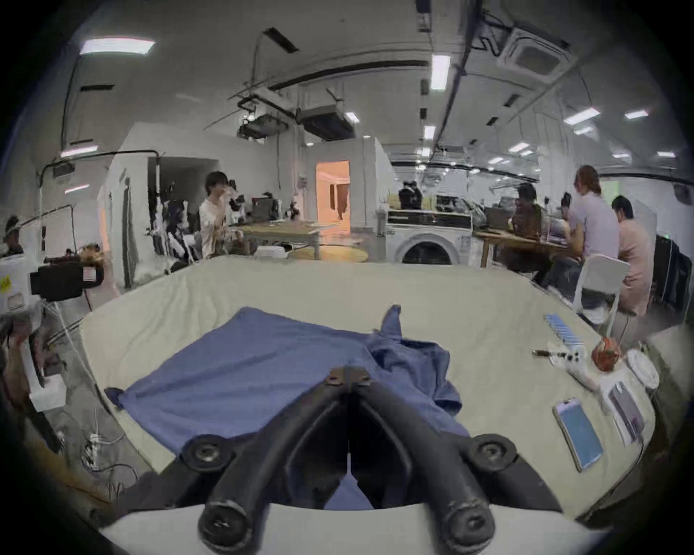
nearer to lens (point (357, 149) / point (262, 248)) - point (262, 248)
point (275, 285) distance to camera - 0.78 metres
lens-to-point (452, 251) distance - 1.25 metres
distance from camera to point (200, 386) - 0.28 metres
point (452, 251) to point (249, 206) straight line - 5.27 metres
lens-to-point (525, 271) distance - 1.52 metres
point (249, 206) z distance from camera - 4.95 metres
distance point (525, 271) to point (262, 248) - 3.32 metres
